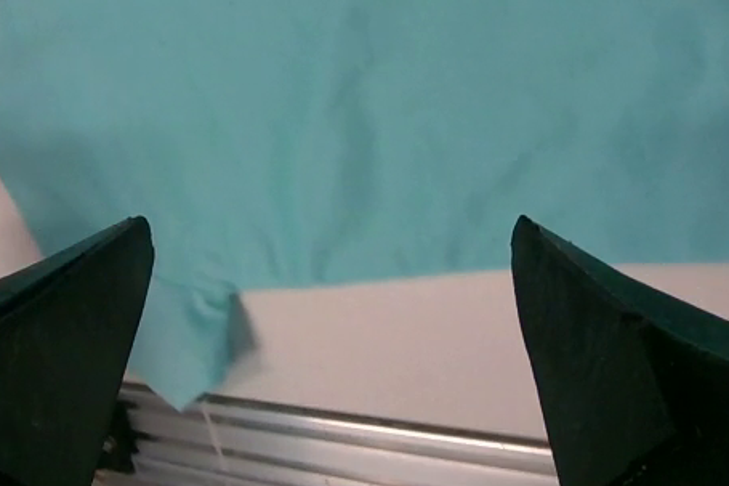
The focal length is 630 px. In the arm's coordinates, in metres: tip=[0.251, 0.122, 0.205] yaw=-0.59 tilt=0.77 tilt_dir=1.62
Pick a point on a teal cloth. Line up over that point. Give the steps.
Teal cloth: pixel (370, 16)
Spot straight below the gripper: (540, 102)
Gap right in the image ≈ -0.093 m
Gap up in the image ≈ 0.038 m
Image right, in the arm's axes = (cos(yaw), sin(yaw)) = (cos(-0.59), sin(-0.59)) = (0.831, -0.556)
Image up, in the arm's axes = (-sin(yaw), cos(yaw)) = (0.556, 0.831)
Move = gap right × image right + gap up × image up = -0.093 × (0.831, -0.556) + 0.038 × (0.556, 0.831) = (-0.056, 0.083) m
Target = tip + move = (0.251, 0.122) + (-0.056, 0.083) = (0.195, 0.205) m
Length of the move = √((-0.056)² + 0.083²) = 0.100 m
Lined up before the move (within 0.02 m)? 0.100 ≥ 0.02, so no
